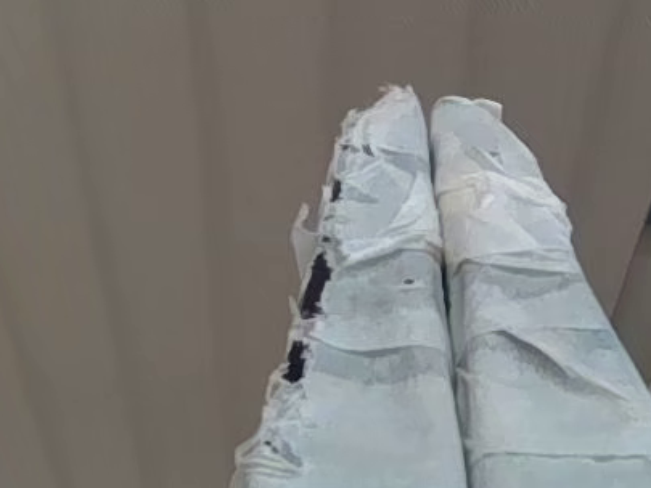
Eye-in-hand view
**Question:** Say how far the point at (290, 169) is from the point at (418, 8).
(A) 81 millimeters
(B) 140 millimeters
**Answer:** A

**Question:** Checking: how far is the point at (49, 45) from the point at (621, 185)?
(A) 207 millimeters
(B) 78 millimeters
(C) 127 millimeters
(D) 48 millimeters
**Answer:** A

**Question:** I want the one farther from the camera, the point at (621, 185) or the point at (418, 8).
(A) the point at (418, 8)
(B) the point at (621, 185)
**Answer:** B

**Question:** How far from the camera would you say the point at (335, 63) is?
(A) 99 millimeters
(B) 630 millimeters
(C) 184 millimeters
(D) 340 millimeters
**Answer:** D

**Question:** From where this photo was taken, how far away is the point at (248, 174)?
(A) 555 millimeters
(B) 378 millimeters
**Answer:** B

